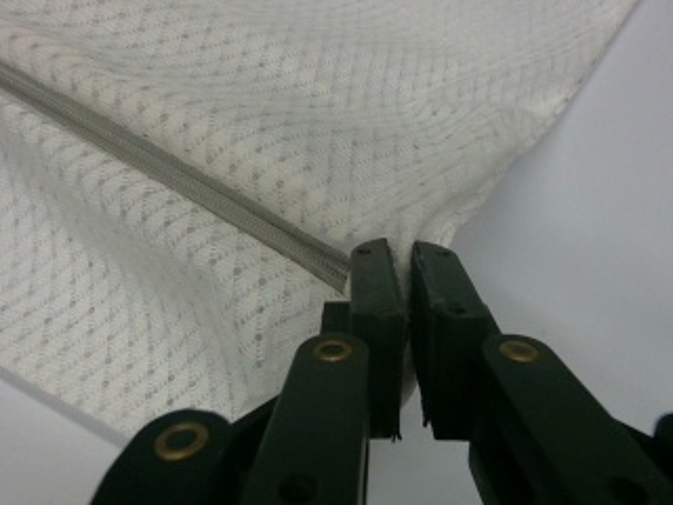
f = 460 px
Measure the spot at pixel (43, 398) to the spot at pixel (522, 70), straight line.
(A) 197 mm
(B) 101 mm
A
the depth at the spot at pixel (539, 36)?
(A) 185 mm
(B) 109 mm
A
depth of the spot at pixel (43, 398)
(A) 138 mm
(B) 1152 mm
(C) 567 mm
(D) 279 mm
A
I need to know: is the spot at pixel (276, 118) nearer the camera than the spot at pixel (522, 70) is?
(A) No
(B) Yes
B
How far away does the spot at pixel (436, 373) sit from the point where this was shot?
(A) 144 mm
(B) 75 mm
B
